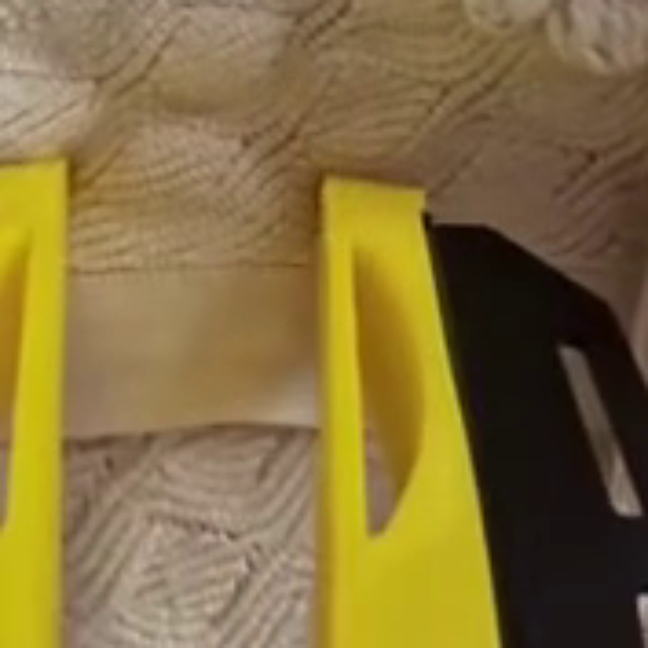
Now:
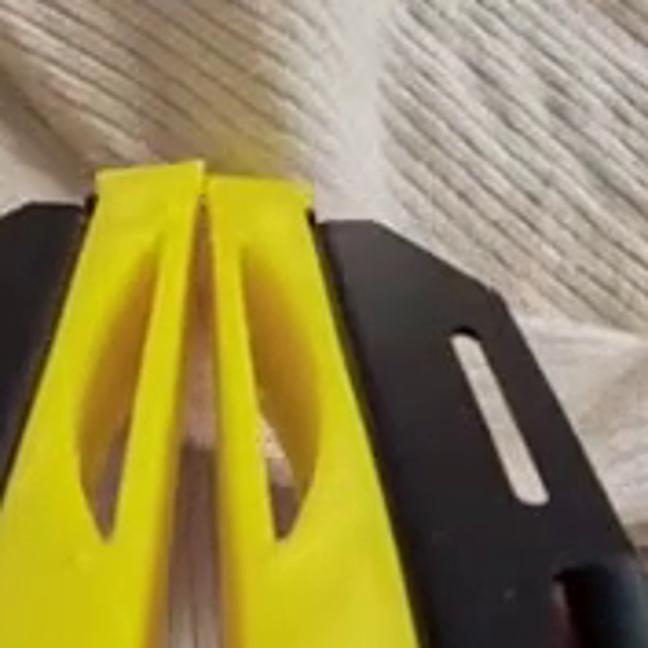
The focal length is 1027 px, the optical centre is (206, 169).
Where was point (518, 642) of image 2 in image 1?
on the gripper
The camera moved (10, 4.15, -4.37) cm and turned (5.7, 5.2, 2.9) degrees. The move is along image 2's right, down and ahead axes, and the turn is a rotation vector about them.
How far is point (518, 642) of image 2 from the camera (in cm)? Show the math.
In image 1: it moves with the camera, so can't triangulate
Estimated depth ≈ 7.0 cm
